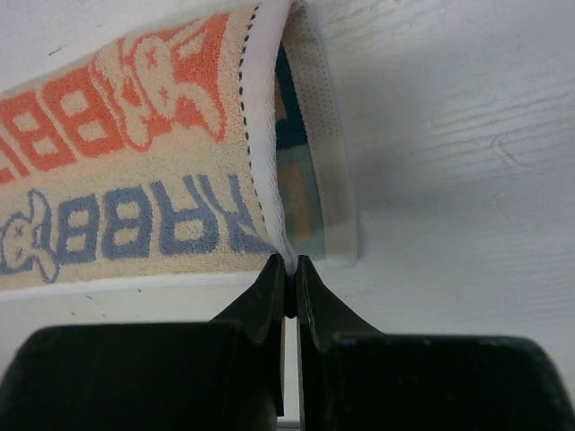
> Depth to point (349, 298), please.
19.1 centimeters
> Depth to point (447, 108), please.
13.7 centimeters
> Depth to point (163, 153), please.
16.8 centimeters
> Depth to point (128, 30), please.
15.9 centimeters
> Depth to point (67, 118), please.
18.1 centimeters
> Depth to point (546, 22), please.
11.8 centimeters
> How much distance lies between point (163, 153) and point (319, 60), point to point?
8.4 centimeters
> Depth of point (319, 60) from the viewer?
14.2 centimeters
